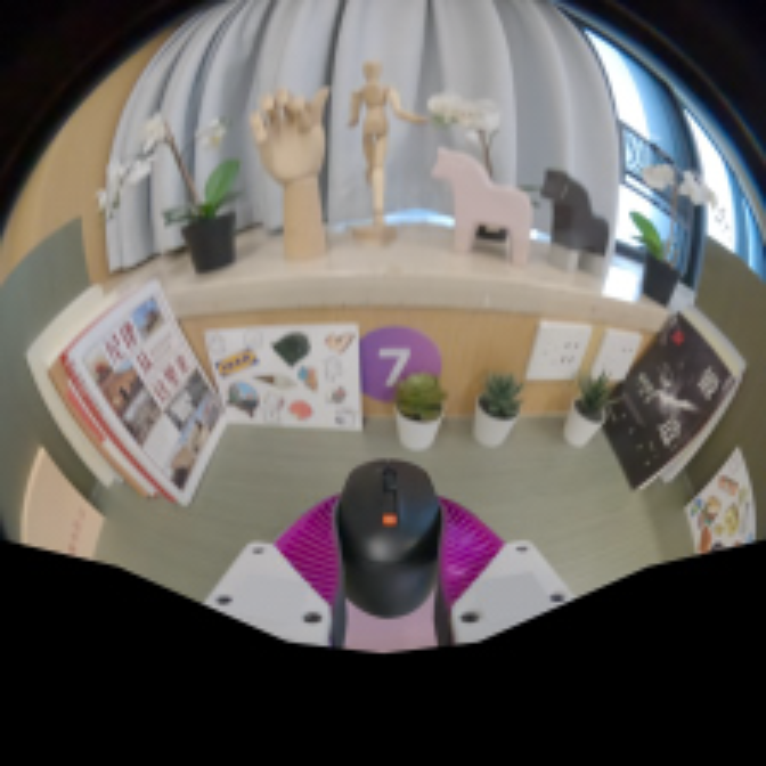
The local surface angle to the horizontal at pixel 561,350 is 89°.
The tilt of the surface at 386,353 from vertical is 2°.
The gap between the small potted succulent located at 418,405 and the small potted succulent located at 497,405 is 4.2 cm.
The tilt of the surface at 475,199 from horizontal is 89°.
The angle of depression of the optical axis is 39°.
